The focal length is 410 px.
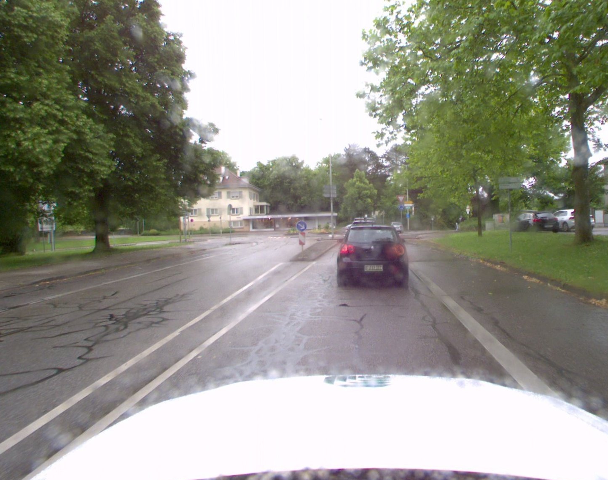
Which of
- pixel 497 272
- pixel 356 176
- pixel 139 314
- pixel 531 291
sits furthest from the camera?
pixel 356 176

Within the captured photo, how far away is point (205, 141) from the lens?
25.7 meters

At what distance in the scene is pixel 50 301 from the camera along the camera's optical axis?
10.1 meters

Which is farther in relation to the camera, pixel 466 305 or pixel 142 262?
pixel 142 262

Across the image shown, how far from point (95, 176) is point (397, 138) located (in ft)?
44.3

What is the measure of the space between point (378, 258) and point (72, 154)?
49.9 ft

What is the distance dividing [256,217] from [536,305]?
75.3 meters

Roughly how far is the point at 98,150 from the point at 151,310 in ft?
44.7

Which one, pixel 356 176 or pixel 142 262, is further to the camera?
pixel 356 176

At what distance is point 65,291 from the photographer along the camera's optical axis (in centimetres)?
1195

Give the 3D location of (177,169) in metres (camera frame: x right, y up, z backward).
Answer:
(-8.19, 4.68, -28.29)

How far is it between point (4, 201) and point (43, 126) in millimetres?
6336

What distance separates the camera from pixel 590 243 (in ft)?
43.6

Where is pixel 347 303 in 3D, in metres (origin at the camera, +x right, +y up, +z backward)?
(0.87, -1.16, -7.65)

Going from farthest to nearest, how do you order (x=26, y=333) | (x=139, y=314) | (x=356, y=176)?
(x=356, y=176) → (x=139, y=314) → (x=26, y=333)

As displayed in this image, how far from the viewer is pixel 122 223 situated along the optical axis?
86.6ft

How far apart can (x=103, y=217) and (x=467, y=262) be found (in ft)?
73.1

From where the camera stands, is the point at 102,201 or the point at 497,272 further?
the point at 102,201

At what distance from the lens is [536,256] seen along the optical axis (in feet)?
42.0

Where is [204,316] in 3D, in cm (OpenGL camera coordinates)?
(-156, -123, -697)

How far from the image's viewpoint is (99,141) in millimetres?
19215

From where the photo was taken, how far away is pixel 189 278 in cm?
1250

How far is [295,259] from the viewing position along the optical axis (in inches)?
640
